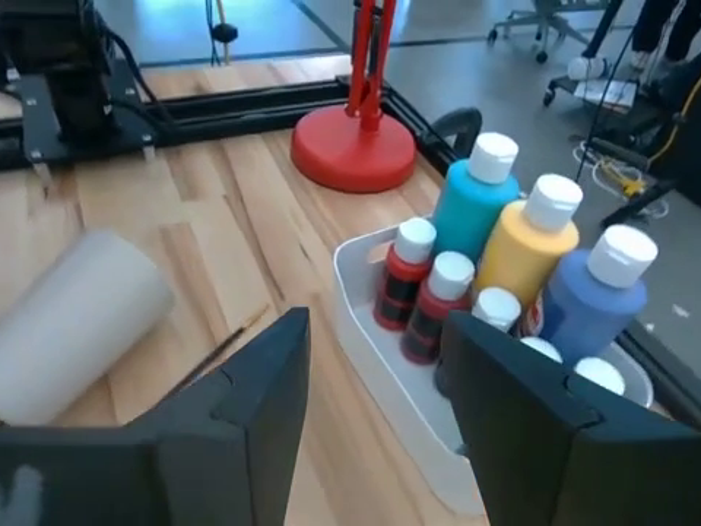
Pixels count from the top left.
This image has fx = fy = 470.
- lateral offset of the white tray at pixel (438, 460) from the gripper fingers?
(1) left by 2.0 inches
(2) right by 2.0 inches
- 2
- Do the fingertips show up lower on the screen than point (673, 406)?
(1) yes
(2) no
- 2
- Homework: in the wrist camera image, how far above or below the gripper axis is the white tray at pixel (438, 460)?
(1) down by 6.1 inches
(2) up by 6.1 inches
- 1
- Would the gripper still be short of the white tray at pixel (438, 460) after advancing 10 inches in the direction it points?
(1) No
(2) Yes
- 1
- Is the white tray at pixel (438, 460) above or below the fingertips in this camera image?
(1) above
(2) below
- 2
